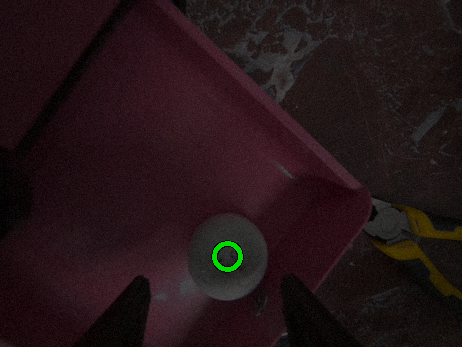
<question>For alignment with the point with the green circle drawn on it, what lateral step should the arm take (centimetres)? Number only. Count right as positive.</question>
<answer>0.7</answer>
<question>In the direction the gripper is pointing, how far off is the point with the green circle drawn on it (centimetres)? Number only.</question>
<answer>1.7</answer>
